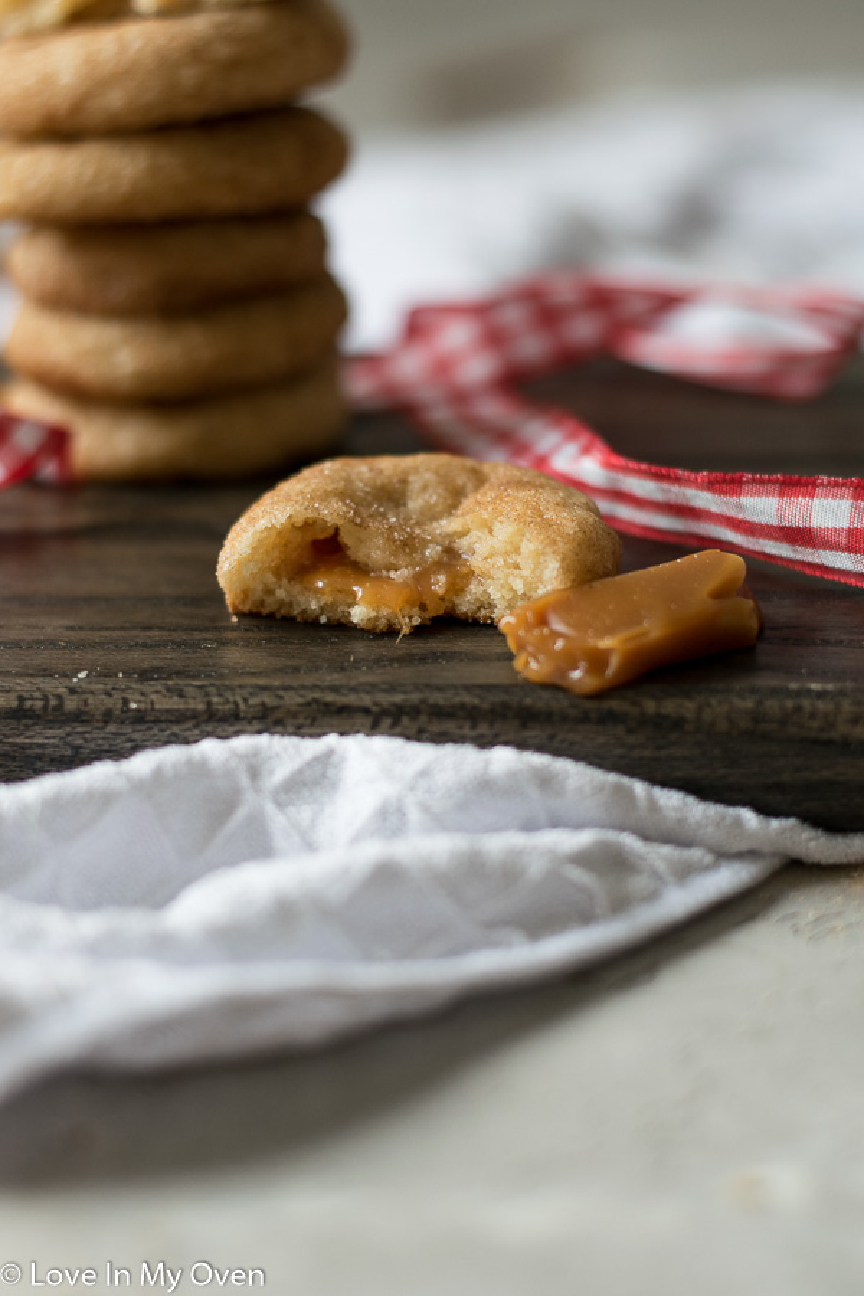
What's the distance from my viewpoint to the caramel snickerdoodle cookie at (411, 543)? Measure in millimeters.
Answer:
318 millimeters
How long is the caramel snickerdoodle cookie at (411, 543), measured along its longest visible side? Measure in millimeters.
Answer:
63 millimeters
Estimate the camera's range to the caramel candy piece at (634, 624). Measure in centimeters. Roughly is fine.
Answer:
29 centimeters
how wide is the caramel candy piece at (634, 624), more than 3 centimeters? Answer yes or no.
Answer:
No
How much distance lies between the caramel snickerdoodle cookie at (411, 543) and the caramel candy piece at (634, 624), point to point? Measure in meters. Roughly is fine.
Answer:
0.05 meters
